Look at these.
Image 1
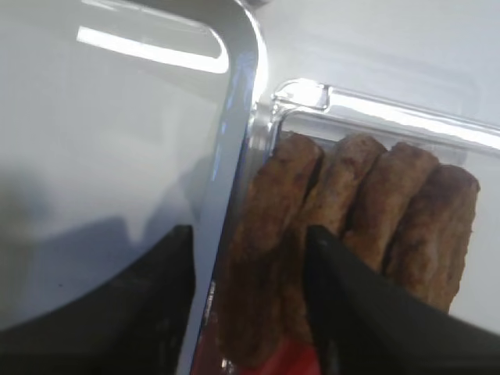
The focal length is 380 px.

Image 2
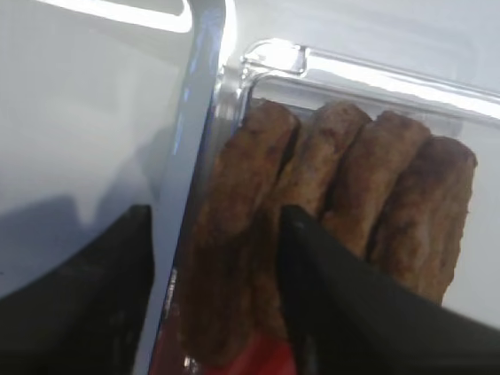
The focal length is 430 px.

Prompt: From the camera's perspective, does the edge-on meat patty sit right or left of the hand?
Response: right

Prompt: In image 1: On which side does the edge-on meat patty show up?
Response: right

